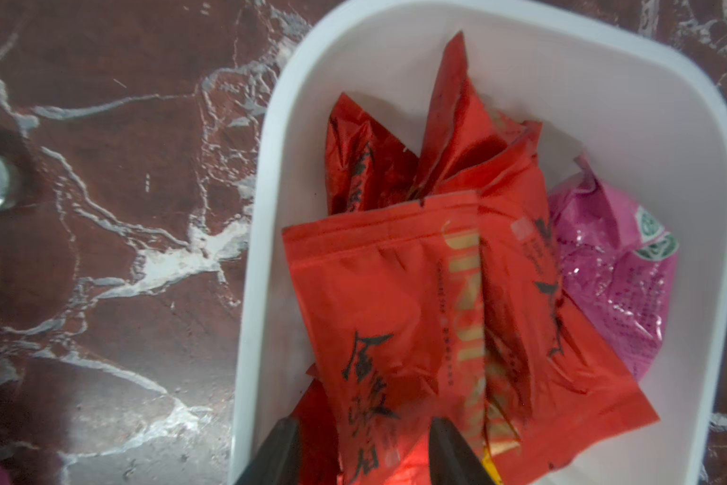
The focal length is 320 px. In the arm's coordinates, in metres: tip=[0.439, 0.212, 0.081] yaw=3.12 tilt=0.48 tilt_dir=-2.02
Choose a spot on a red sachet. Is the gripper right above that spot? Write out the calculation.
Red sachet: pixel (385, 271)
Going straight down, the gripper lands at: (365, 435)
Error right in the image ~ 0.004 m
Error up in the image ~ 0.046 m
Image right, in the arm's axes = (cos(yaw), sin(yaw)) = (cos(3.12), sin(3.12)) = (-1.000, 0.022)
Image up, in the arm's axes = (-sin(yaw), cos(yaw)) = (-0.022, -1.000)
Move = error right * image right + error up * image up = 0.004 * (-1.000, 0.022) + 0.046 * (-0.022, -1.000) = (-0.005, -0.046) m
Goal = tip + move = (0.439, 0.212) + (-0.005, -0.046) = (0.434, 0.166) m
Length of the move = sqrt((-0.005)**2 + (-0.046)**2) = 0.046 m
Lined up (within 0.02 m)? 0.046 >= 0.02, so no
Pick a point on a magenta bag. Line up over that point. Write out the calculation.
Magenta bag: pixel (618, 250)
Going straight down, the gripper lands at: (365, 435)
Error right in the image ~ 0.092 m
Error up in the image ~ 0.051 m
Image right, in the arm's axes = (cos(yaw), sin(yaw)) = (cos(3.12), sin(3.12)) = (-1.000, 0.022)
Image up, in the arm's axes = (-sin(yaw), cos(yaw)) = (-0.022, -1.000)
Move = error right * image right + error up * image up = 0.092 * (-1.000, 0.022) + 0.051 * (-0.022, -1.000) = (-0.093, -0.049) m
Goal = tip + move = (0.439, 0.212) + (-0.093, -0.049) = (0.346, 0.163) m
Length of the move = sqrt((-0.093)**2 + (-0.049)**2) = 0.105 m
Already lined up (within 0.02 m)? 0.105 >= 0.02, so no
